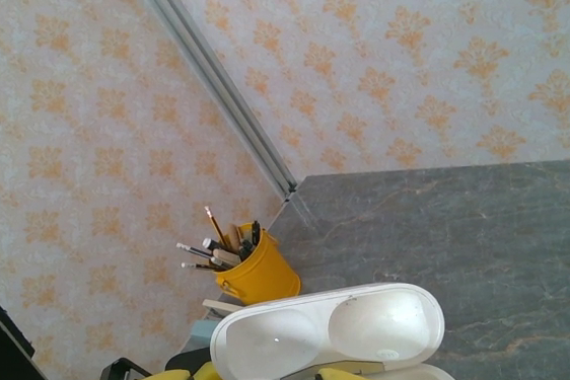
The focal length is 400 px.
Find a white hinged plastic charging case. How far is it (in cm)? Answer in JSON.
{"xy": [330, 334], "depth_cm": 10.3}
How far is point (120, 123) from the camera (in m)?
0.647
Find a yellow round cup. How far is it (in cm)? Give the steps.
Pixel: (261, 272)
Edges: (239, 298), (283, 259)
Apparent size = sqrt((283 - 239)**2 + (298 - 259)**2) = 59 px
Real size ~ 8.5 cm
Depth = focal length * real size / apparent size = 400 * 8.5 / 59 = 57.6 cm
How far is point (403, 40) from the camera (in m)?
0.508
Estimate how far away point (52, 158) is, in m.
0.583
